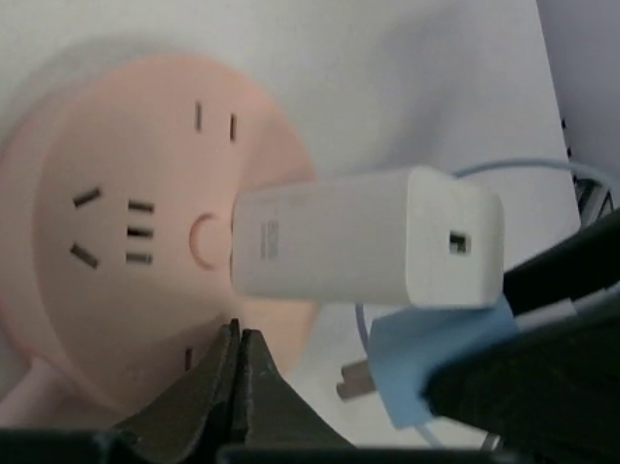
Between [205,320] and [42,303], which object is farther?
[205,320]

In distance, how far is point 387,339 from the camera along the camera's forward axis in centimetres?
16.4

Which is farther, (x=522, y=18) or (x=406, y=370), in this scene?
(x=522, y=18)

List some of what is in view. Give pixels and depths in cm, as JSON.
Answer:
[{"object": "round pink socket", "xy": [119, 271], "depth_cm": 12.7}, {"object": "white adapter", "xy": [364, 240], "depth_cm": 12.8}]

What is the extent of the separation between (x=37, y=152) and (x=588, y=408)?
0.473ft

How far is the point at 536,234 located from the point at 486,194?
0.312 m

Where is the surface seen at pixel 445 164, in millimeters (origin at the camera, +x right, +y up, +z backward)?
(76, 37, -320)

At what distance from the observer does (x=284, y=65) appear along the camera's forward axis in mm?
218

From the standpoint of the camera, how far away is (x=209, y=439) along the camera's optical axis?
73 mm

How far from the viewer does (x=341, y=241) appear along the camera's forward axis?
0.434ft

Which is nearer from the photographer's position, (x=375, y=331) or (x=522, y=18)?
(x=375, y=331)

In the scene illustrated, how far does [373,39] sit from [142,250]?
0.180 meters

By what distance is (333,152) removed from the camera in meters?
0.240

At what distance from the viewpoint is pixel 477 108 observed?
0.356 m

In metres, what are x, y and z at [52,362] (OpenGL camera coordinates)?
(-0.060, -0.030, -0.122)

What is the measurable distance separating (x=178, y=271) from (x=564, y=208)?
43.1cm

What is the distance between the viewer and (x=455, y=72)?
333 mm

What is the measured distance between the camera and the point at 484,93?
36.7 cm
